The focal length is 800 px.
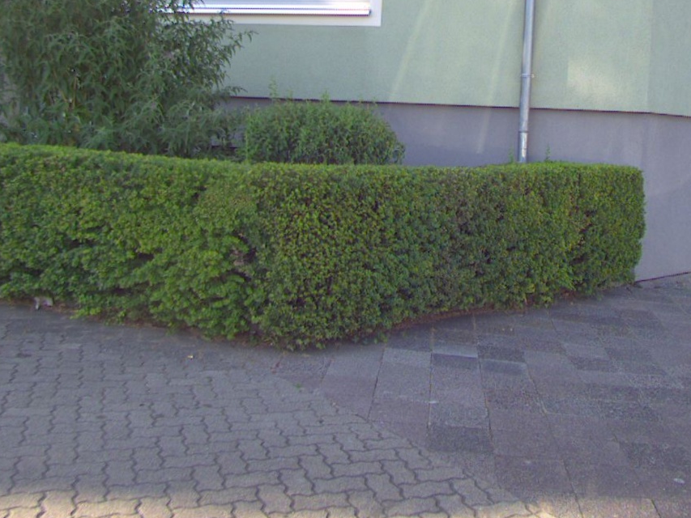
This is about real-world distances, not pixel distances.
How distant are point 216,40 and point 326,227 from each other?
308 cm

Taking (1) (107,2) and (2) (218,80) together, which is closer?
(1) (107,2)

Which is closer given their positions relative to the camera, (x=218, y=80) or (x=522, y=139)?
(x=218, y=80)

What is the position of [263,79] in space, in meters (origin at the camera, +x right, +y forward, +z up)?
(-0.88, 8.49, 1.85)

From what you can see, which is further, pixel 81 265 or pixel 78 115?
pixel 78 115

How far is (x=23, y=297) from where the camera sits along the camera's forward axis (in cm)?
572

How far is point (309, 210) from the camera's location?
483cm

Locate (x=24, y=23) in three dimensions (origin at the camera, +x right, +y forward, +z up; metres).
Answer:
(-2.45, 6.07, 1.73)

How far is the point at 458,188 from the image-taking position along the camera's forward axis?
5601 mm

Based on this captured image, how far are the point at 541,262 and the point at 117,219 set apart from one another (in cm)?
327

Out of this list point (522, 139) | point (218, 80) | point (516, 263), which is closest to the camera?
point (516, 263)

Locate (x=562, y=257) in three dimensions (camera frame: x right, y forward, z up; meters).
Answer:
(1.88, 6.94, 0.01)

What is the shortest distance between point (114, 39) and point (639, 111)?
4807 millimetres

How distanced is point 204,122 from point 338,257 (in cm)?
173

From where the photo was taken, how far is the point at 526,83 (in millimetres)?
7572

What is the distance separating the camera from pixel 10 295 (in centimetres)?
571

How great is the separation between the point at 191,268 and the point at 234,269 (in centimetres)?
26

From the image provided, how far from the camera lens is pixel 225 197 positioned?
4.84 meters

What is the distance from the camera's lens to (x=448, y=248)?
5647 mm

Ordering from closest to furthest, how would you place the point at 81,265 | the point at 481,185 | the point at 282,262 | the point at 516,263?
the point at 282,262, the point at 81,265, the point at 481,185, the point at 516,263

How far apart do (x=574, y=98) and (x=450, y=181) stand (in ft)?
8.88

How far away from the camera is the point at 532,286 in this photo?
21.0 ft

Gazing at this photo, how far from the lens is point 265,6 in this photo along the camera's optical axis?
8757mm
